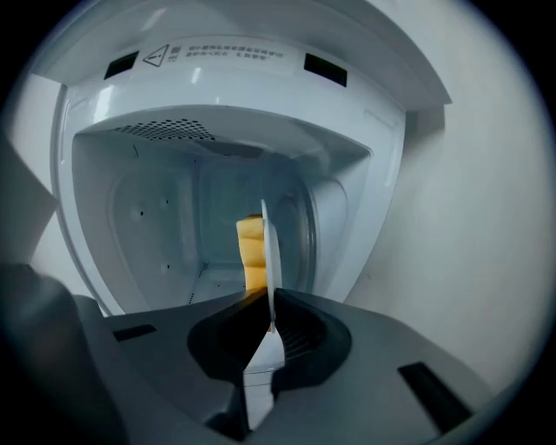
depth to the yellow bread slice at [251, 253]:
0.103 m
depth to the white plate at [271, 253]:
0.103 m
depth to the point at [270, 326]:
0.101 m
depth to the point at [196, 243]:
0.286 m
depth to the point at [247, 211]:
0.298 m
depth to the point at [321, 310]:
0.065 m
